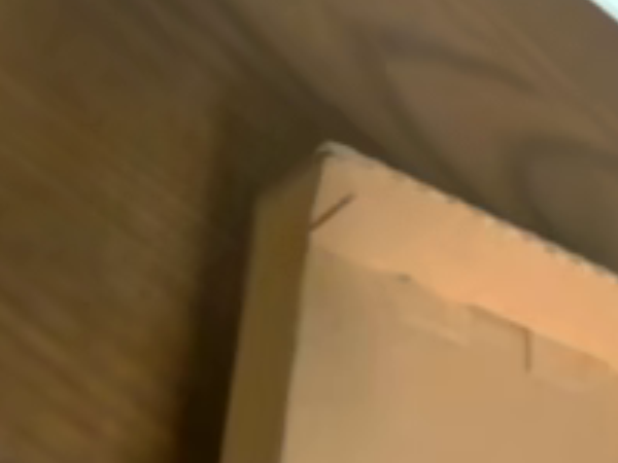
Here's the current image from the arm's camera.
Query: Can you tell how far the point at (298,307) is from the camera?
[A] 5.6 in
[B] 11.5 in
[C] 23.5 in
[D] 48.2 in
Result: B
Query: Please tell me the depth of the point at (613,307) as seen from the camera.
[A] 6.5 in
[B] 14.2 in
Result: B
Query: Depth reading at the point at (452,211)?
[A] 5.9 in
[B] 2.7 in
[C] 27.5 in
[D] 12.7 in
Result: D
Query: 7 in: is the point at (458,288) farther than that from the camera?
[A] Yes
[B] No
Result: A
